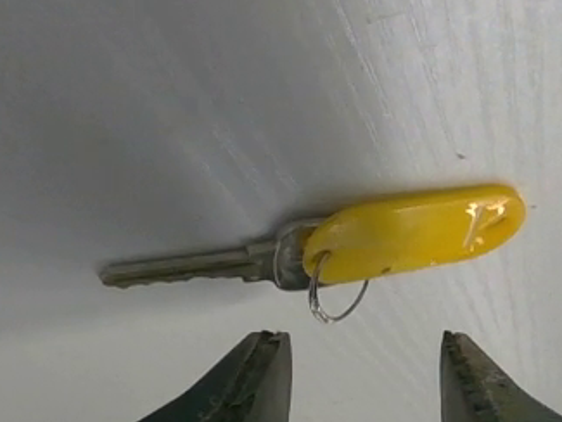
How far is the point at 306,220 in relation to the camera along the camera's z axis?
147 mm

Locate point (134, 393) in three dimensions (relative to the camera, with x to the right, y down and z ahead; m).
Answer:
(-0.037, 0.047, 0.194)

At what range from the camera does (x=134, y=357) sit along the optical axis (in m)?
0.179

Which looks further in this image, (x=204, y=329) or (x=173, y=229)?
(x=204, y=329)

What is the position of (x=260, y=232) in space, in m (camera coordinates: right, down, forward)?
(-0.004, 0.004, 0.149)

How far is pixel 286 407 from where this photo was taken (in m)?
0.140

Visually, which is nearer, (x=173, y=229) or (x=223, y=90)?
(x=223, y=90)

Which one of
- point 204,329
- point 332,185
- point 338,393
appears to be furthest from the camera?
point 338,393

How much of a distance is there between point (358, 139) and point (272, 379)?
44 mm

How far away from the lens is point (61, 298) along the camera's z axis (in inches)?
6.10

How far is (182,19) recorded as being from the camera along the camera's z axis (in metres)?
0.108

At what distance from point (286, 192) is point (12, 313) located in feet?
0.202

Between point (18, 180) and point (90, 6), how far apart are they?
37 millimetres

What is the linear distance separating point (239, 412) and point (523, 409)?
38mm

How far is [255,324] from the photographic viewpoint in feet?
0.581

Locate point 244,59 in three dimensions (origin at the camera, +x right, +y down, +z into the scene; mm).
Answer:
(-5, -22, 115)

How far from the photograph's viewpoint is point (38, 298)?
154 mm

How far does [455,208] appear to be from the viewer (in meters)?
0.148

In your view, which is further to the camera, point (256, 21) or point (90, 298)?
point (90, 298)

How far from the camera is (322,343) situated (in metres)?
0.191

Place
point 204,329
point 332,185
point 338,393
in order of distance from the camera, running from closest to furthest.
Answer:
point 332,185, point 204,329, point 338,393

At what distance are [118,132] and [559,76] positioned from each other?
75 millimetres
